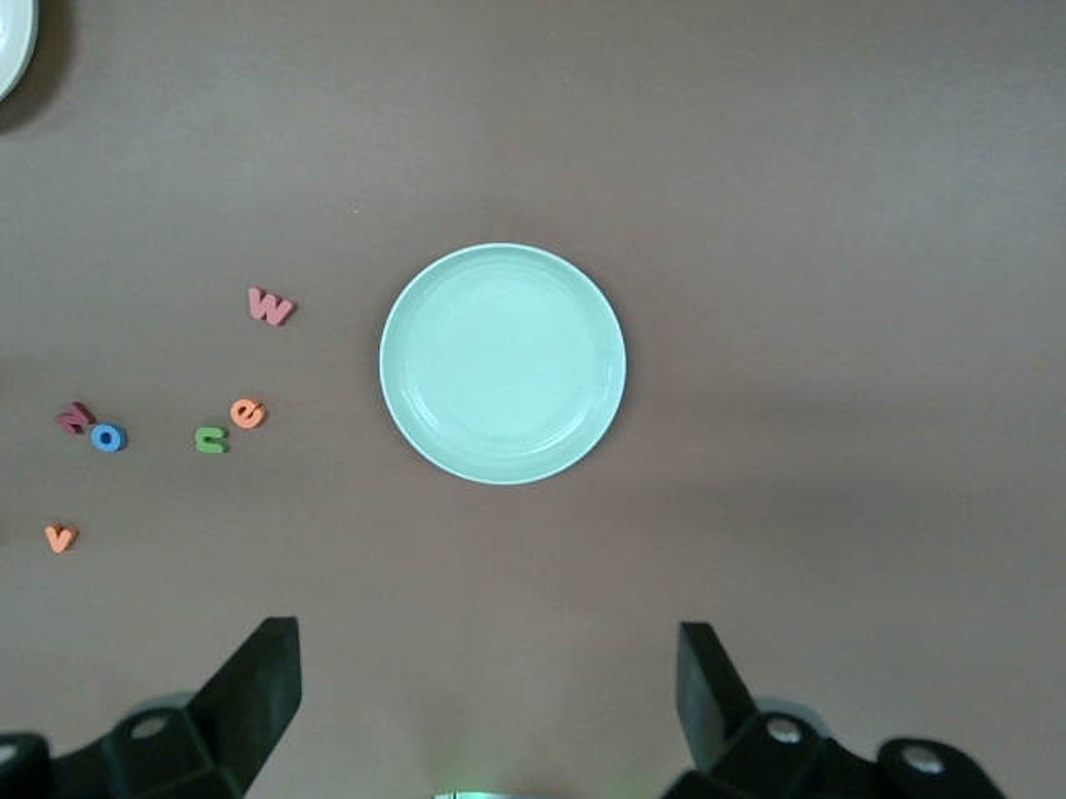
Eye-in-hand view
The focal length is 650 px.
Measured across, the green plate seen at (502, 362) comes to 20 cm.
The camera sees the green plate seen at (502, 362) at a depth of 54 cm.
